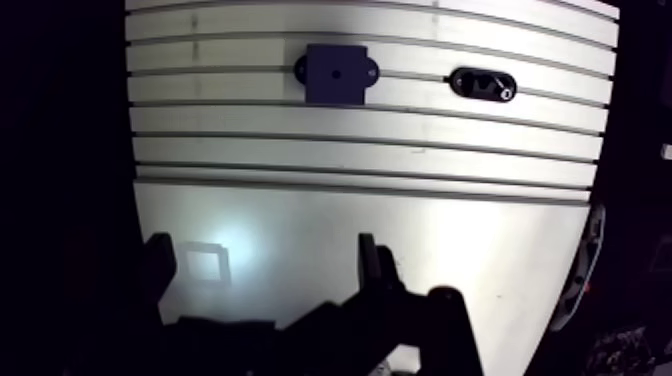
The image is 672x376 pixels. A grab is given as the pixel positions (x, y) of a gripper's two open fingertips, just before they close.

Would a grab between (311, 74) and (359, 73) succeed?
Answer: No

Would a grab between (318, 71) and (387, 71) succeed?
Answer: No

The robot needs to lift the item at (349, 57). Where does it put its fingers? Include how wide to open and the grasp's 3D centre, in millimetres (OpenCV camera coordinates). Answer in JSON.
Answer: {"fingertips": [[301, 71], [370, 74]], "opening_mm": 90, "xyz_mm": [6, -164, 482]}

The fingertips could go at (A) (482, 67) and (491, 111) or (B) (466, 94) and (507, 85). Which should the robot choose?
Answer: A

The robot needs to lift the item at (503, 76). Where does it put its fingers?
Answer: [[490, 111], [493, 67]]

